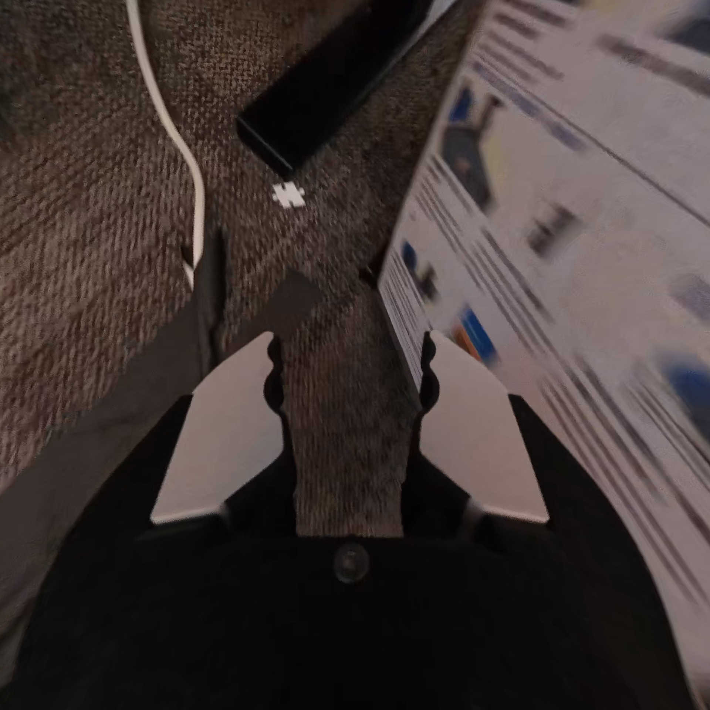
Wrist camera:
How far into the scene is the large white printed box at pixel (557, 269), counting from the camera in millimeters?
~129 millimeters
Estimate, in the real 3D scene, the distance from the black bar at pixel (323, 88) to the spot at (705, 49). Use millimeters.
~390 millimeters
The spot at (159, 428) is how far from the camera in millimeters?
~78 millimeters
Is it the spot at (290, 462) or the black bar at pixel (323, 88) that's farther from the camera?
the black bar at pixel (323, 88)
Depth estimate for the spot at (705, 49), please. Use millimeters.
~85 millimeters
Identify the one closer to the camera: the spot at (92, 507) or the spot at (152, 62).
the spot at (92, 507)
